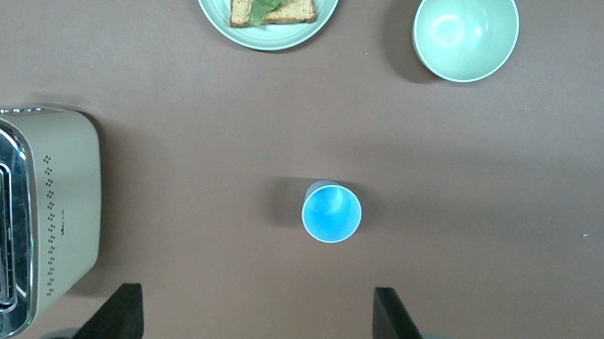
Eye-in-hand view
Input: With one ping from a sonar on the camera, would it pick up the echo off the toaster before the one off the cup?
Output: Yes.
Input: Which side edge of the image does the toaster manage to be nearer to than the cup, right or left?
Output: Left.
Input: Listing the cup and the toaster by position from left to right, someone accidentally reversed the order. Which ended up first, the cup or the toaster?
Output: The cup.
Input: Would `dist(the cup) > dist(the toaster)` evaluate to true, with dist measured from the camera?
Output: Yes.
